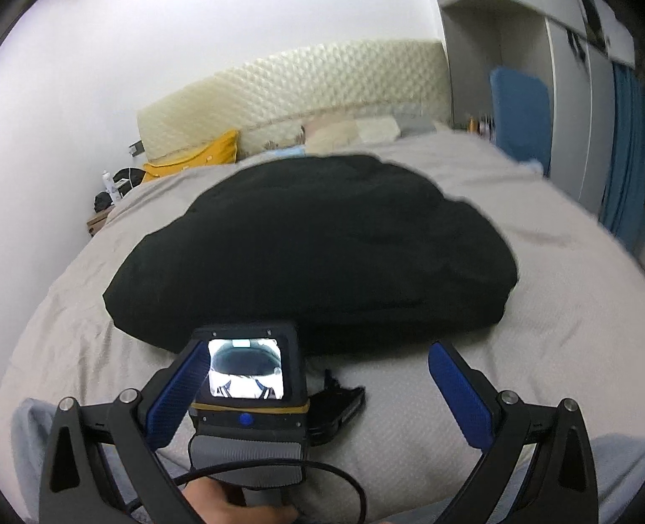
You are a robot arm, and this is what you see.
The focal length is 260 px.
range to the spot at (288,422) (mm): 156
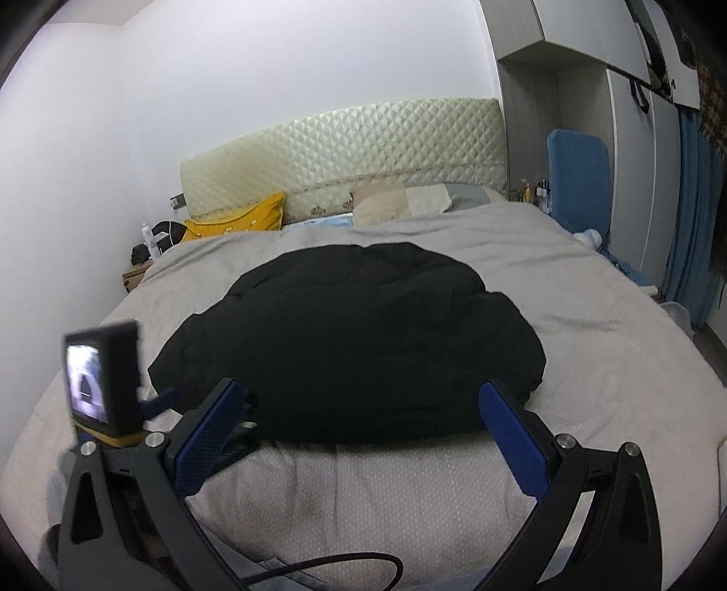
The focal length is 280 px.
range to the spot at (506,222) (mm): 792
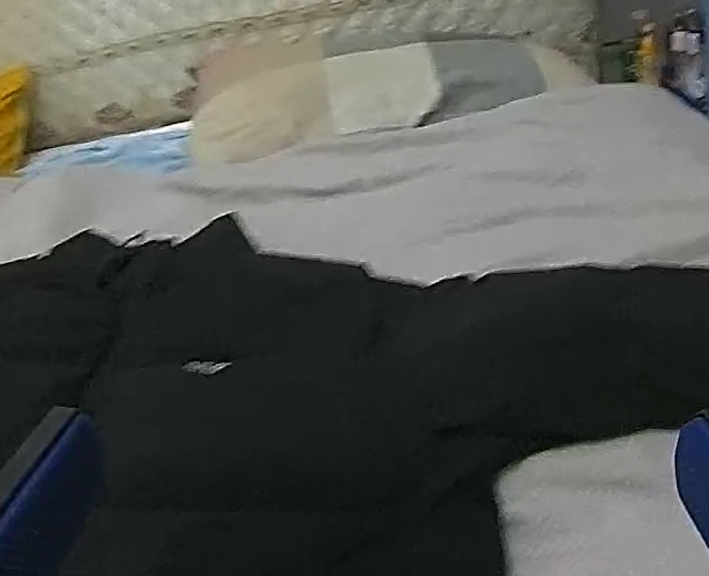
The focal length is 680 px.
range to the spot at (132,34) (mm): 1202
